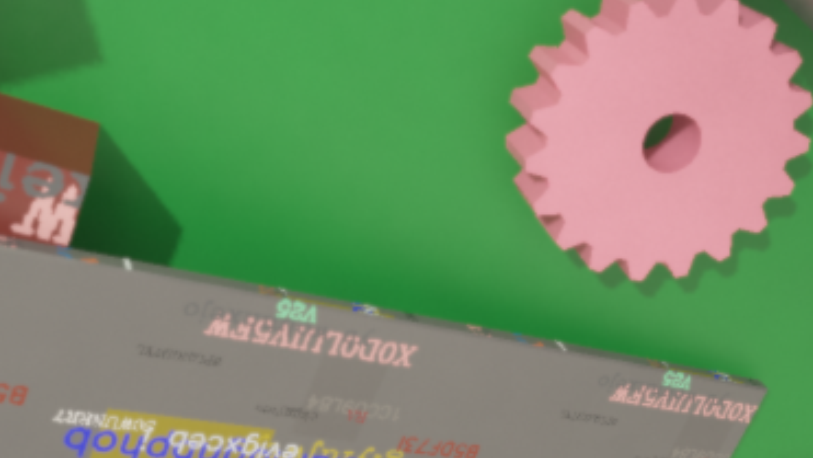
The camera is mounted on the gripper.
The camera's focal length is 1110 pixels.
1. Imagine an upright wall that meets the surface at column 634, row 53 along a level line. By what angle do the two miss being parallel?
90 deg
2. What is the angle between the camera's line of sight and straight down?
27 deg
